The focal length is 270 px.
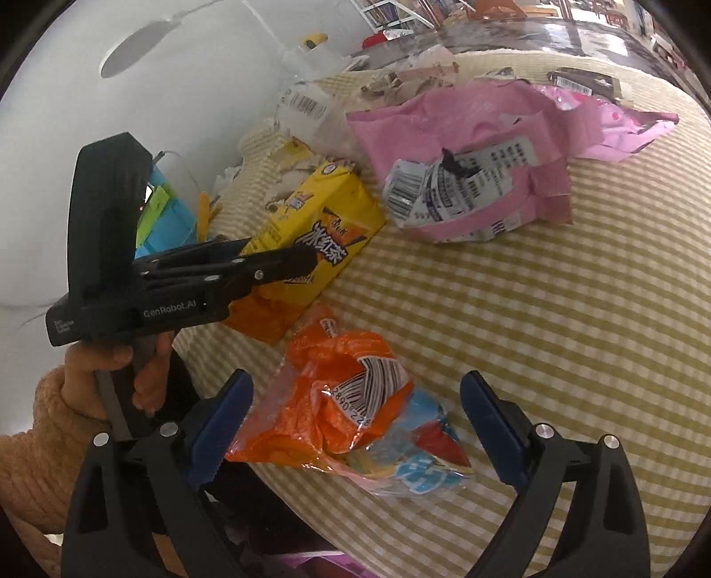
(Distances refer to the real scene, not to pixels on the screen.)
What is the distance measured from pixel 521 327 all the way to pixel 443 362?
1.80 inches

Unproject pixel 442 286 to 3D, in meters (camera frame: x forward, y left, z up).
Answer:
(0.155, -0.051, 0.009)

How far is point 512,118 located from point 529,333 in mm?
103

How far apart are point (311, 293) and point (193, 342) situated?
19.4cm

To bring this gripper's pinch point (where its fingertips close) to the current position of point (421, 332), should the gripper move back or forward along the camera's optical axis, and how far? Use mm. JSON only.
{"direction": "forward", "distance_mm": 22}

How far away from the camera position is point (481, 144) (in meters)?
0.096

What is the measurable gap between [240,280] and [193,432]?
8.7cm

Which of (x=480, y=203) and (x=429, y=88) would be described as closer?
(x=480, y=203)

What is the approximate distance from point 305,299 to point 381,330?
6.5cm

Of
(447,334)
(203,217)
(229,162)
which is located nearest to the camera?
(447,334)

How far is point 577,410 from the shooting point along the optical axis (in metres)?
0.089

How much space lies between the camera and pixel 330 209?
6.77 inches

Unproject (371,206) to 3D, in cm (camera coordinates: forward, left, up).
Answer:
(18.7, -1.1, 6.7)

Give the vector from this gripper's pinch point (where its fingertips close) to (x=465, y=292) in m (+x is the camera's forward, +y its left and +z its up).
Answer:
(0.017, -0.060, 0.041)

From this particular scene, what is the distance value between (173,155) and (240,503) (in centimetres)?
64.1

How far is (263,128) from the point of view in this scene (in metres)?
0.412

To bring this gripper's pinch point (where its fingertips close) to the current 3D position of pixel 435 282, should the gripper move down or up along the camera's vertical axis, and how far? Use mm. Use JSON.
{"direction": "up", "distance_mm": 48}

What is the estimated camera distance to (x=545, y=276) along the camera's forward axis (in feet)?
0.404

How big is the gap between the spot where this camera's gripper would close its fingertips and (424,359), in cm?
3.9

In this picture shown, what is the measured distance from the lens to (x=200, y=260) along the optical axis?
0.178 metres

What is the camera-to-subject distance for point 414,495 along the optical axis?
11.1 centimetres

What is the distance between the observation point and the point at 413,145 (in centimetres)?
12.0

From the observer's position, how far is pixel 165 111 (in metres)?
0.379

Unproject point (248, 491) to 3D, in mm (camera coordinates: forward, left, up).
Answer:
(164, 85, -150)

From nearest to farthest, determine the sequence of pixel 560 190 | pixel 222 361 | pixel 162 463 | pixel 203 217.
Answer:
pixel 162 463 → pixel 560 190 → pixel 222 361 → pixel 203 217

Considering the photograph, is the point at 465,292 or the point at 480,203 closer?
the point at 480,203
